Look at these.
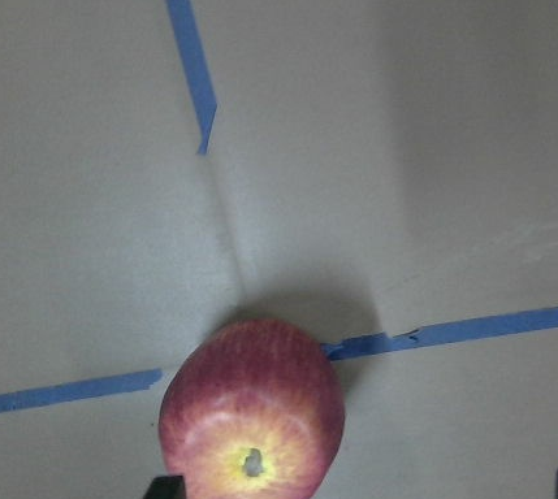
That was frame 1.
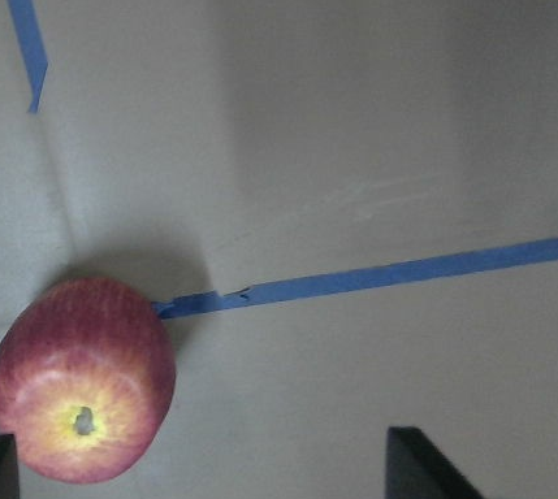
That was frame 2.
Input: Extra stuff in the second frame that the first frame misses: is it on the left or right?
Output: right
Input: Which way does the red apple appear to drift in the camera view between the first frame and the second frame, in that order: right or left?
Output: left
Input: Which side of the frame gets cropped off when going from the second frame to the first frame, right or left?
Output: right
